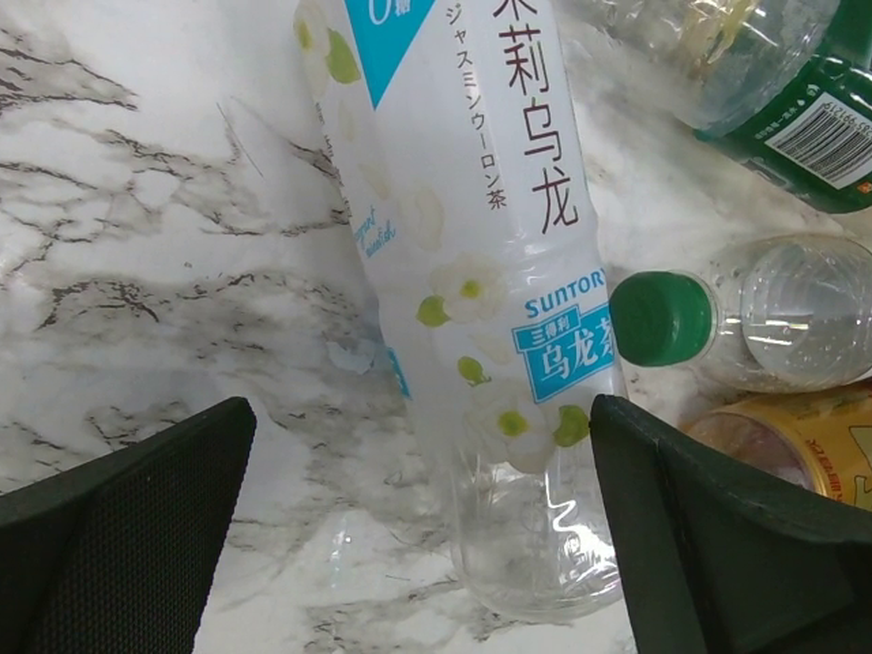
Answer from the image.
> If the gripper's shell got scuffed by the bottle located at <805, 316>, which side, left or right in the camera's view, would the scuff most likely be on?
right
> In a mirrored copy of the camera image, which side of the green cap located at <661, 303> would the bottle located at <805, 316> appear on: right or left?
left
